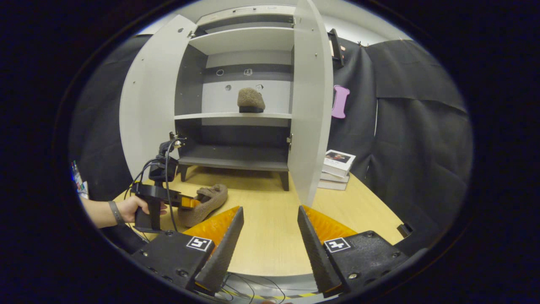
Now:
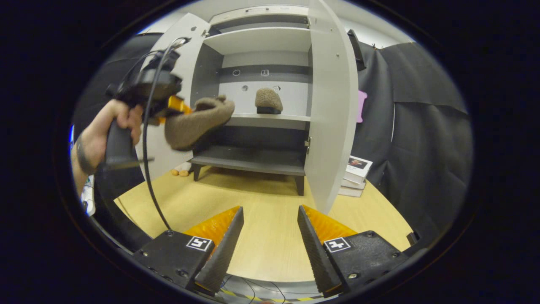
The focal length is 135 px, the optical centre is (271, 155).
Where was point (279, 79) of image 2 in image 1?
[262, 78]
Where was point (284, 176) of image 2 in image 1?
[268, 173]
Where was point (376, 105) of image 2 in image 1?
[359, 101]
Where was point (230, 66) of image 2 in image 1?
[214, 66]
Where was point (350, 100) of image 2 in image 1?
[324, 98]
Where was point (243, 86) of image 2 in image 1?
[226, 86]
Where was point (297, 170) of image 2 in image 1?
[281, 166]
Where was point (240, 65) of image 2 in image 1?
[223, 65]
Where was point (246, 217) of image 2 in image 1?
hidden
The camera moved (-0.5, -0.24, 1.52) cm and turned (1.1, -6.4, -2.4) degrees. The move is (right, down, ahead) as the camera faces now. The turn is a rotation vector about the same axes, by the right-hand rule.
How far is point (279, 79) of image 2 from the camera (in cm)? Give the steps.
Match in image 1: (262, 78)
Lens distortion: too large to triangulate
Depth by eye ≈ 60.3 cm
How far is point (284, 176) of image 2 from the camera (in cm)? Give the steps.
Match in image 1: (268, 173)
Lens distortion: small
Without the rotation = (268, 173) rotated by (-1.1, 6.4, 2.4) degrees = (282, 176)
Shift in x = 282 − 284 = -2 px, too small to triangulate
Depth by eye ≈ 65.1 cm
